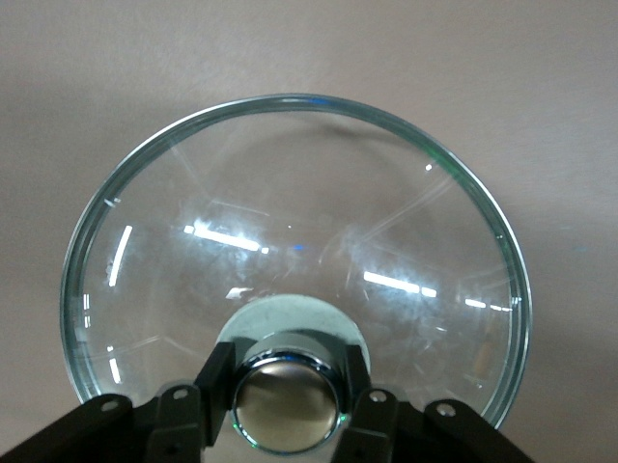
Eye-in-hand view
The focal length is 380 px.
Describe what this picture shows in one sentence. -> A black gripper is closed around the knob of a round, see-through lid, with a plain greyish-beige surface behind it.
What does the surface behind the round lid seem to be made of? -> It looks like smooth metal, though it could be another plain, slightly shiny material.
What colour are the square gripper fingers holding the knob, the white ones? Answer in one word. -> Black
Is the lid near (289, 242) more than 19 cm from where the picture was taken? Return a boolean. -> True
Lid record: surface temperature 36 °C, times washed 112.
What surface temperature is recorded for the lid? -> 36 °C
